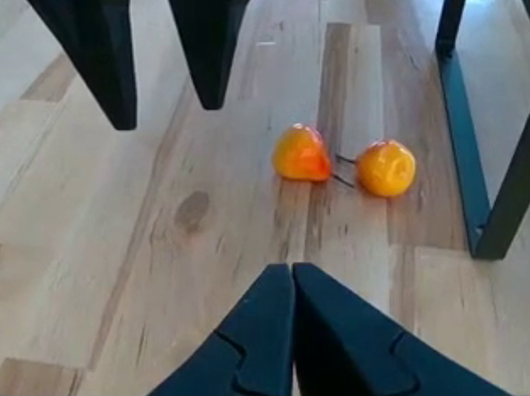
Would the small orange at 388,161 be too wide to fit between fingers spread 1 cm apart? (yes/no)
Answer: Yes.
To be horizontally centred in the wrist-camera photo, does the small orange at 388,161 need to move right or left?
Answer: Left.
